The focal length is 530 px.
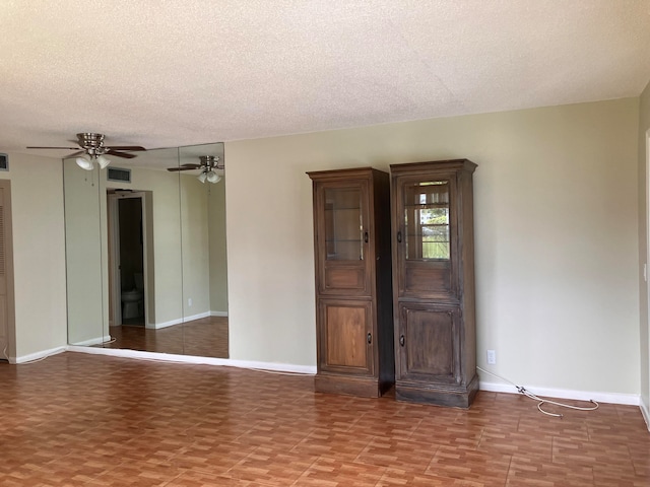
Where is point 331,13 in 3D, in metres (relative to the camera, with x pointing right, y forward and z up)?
(0.03, 2.37, 1.02)

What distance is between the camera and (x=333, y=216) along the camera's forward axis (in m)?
4.59

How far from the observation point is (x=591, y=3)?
232 centimetres

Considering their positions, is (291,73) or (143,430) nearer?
(291,73)

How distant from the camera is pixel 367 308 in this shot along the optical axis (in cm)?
448

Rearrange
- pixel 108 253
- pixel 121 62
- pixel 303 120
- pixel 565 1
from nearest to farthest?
pixel 565 1 → pixel 121 62 → pixel 303 120 → pixel 108 253

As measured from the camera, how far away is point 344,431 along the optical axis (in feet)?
12.2

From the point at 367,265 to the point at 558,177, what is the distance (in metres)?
1.69

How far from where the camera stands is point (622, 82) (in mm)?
3609

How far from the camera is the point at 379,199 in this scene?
455cm

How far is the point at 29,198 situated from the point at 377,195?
13.8ft

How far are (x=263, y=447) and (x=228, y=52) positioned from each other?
2.44m

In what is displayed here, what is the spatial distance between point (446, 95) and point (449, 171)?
57 cm

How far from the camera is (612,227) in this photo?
13.5 ft

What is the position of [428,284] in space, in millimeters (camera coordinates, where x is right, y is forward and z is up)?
(818, 4238, -326)

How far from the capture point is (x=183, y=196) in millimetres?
6023

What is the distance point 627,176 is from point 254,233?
3381 mm

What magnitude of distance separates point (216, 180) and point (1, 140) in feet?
6.85

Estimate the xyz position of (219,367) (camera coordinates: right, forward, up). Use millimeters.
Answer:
(-1106, 5621, -1309)

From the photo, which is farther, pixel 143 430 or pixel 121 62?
pixel 143 430

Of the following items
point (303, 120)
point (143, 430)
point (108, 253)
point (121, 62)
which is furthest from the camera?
point (108, 253)

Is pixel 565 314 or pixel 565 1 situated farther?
pixel 565 314

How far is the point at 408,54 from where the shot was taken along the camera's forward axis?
2939 millimetres
